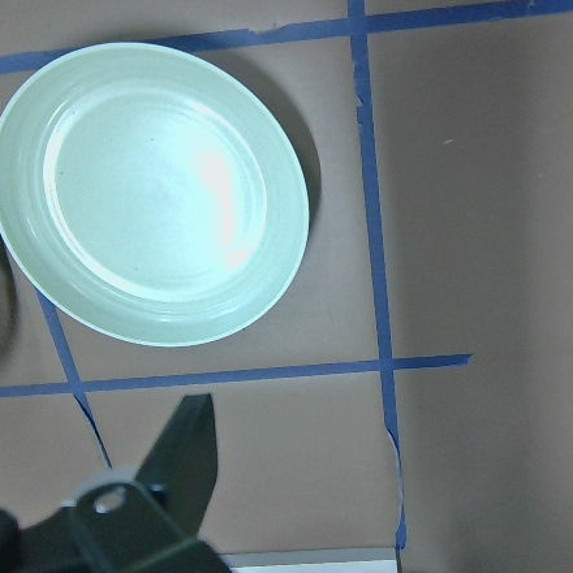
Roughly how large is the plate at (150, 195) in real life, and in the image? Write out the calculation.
Real size ≈ 19.5 cm
Edges: (31, 78), (265, 311)
Size in pixels = sqrt((265 - 31)^2 + (311 - 78)^2) = 330 px
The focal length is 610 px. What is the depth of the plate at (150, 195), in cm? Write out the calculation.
Depth = focal length * real size / size in pixels = 610 * 19.5 / 330 = 36.0 cm
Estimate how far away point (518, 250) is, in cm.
40.7
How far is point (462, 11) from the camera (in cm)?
34.7
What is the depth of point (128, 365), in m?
0.45
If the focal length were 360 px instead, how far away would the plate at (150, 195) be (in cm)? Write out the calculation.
Depth = focal length * real size / size in pixels = 360 * 19.5 / 330 = 21.3 cm
